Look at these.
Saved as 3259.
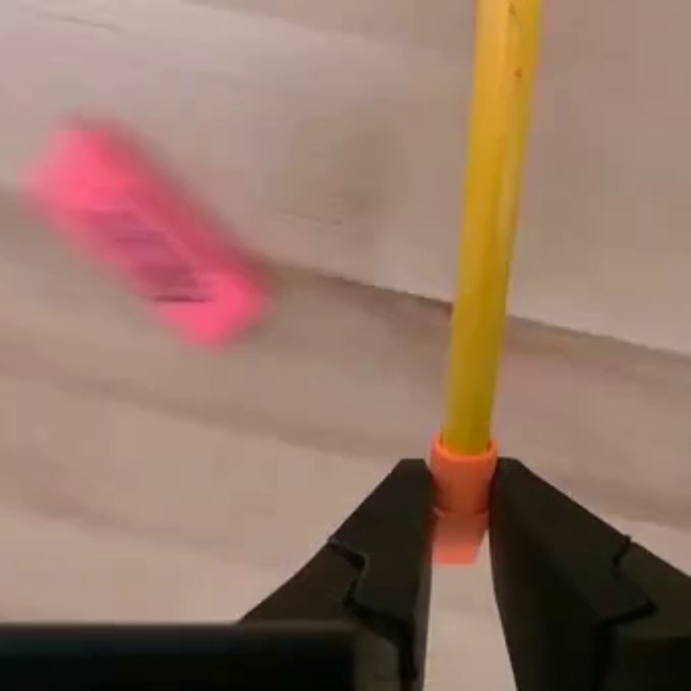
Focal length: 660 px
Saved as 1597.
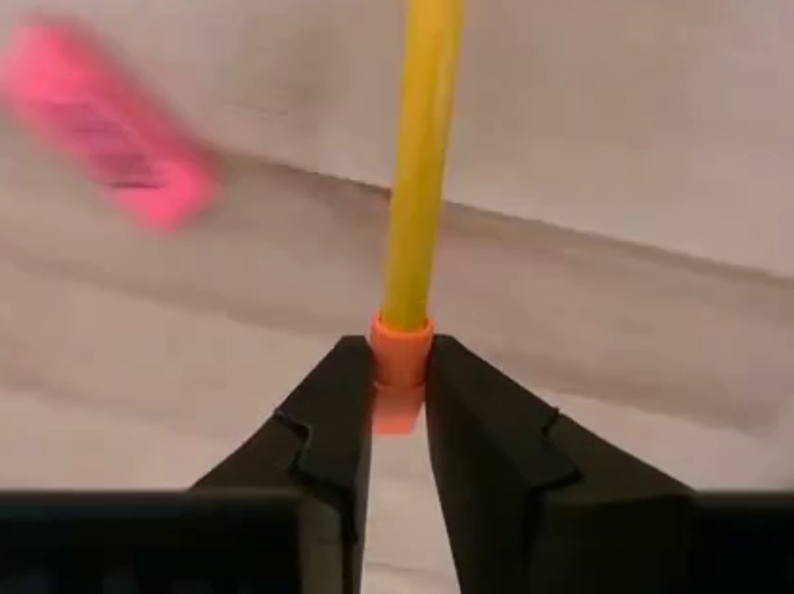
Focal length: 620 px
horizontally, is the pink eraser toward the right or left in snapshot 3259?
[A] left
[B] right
A
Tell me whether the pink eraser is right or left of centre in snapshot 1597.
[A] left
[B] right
A
